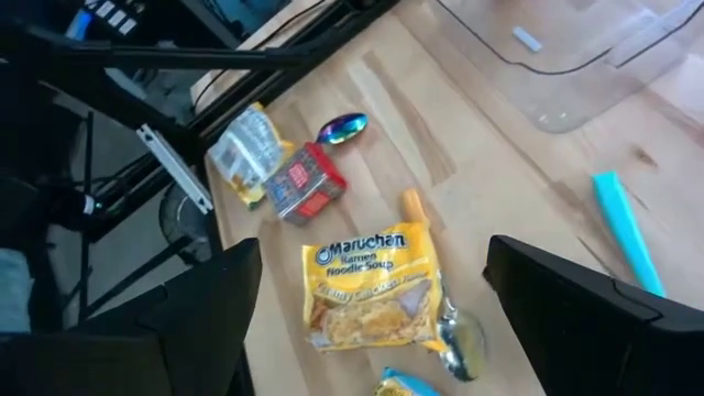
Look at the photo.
Query: the depth at the spot at pixel (306, 347)?
Result: 0.384 m.
Query: Determine whether the spot at pixel (383, 230) is located at a distance greater than 0.23 m from the camera.
Result: Yes.
Query: Looking at this photo, is the spot at pixel (265, 248) or the spot at pixel (328, 57) farther from where the picture was taken?
Result: The spot at pixel (328, 57).
Query: Give the range difference of the spot at pixel (101, 111) relative to the spot at pixel (315, 180).
Result: 0.065 m.
